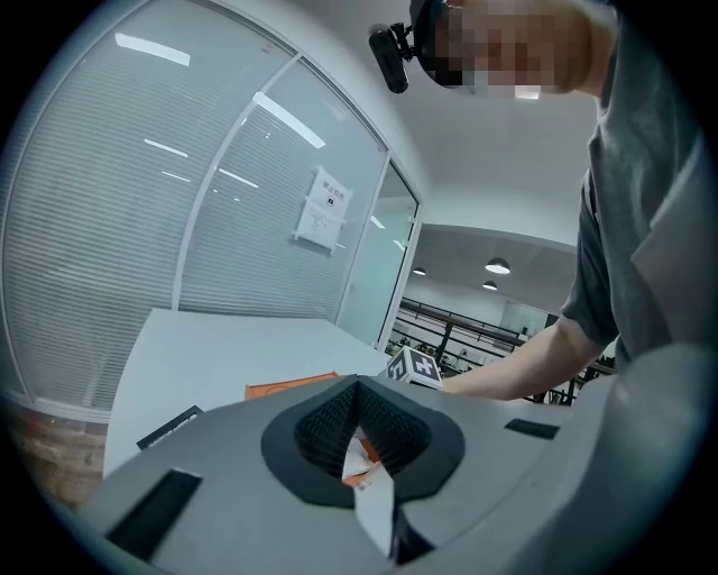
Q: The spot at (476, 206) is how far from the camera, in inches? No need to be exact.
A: 70 inches
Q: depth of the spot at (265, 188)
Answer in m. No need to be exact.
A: 0.74 meters
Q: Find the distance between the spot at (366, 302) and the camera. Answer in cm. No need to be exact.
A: 176 centimeters
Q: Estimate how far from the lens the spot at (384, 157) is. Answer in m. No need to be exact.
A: 1.33 meters
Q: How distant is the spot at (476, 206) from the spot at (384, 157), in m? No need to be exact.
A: 1.34 meters
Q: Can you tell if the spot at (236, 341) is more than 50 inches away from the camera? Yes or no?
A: no
